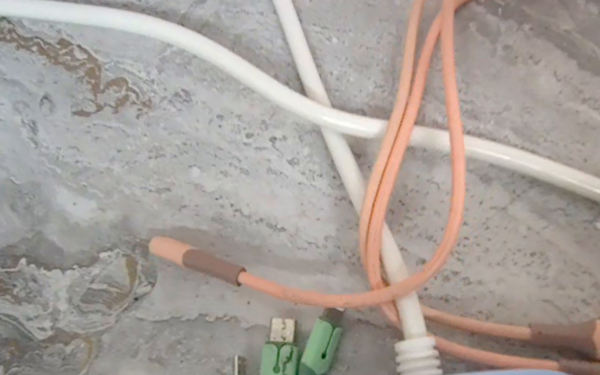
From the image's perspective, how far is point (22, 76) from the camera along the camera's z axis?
0.206 m

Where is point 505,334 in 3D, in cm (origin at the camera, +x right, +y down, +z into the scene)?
(6.1, 4.1, 14.5)

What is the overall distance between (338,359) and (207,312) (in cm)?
4.3

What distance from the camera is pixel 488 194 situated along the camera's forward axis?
0.161 meters

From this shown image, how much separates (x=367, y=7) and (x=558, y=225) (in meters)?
0.095

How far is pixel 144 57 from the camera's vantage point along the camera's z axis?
20.0cm

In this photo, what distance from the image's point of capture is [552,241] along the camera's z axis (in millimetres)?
153

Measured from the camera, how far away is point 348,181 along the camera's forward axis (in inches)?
6.65

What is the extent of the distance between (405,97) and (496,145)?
32 millimetres

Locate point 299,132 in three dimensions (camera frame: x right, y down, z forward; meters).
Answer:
(0.001, -0.016, 0.180)

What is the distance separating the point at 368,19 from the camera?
19.0 centimetres

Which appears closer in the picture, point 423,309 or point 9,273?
point 423,309

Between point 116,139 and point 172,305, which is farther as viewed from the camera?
point 116,139

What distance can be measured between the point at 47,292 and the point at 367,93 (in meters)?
0.120

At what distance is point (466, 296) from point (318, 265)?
0.152 feet

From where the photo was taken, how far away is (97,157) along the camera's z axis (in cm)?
19.0

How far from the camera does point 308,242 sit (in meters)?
0.167

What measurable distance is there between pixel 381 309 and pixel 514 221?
0.160 ft

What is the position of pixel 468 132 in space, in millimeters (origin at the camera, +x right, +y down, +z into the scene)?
(55, -16, 169)

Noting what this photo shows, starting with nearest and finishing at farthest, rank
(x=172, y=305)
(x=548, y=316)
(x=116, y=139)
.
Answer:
(x=548, y=316) → (x=172, y=305) → (x=116, y=139)

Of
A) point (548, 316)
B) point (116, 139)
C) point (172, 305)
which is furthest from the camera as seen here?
point (116, 139)

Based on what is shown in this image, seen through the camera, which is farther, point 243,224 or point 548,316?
point 243,224

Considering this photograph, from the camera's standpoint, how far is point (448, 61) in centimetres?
16.6
